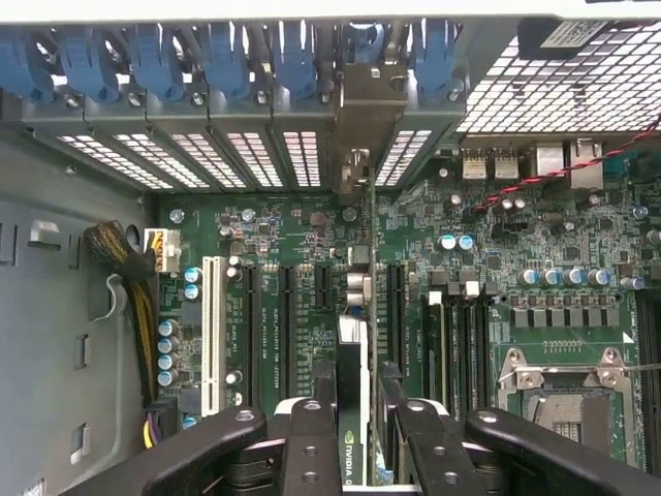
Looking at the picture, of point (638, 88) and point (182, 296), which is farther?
point (182, 296)

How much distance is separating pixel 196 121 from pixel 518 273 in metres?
0.19

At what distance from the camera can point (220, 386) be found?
219 millimetres

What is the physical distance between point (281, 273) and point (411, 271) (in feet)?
0.24

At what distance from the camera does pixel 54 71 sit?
123 mm

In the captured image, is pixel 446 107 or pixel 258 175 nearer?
pixel 446 107

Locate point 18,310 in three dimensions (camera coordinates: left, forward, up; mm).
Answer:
(106, 137, -20)

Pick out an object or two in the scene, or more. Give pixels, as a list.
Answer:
- black gpu (353, 412)

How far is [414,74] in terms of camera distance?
0.392ft

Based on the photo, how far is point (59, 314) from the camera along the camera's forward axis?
158 mm

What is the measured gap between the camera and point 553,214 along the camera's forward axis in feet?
0.77

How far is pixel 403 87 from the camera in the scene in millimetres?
124

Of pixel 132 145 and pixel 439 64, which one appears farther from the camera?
pixel 132 145

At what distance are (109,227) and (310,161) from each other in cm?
8.9

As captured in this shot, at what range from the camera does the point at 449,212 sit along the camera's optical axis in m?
0.23

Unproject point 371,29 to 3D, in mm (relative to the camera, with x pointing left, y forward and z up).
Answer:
(-12, 116, 64)

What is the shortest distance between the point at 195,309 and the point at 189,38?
15.0 cm

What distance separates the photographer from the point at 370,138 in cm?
14.9
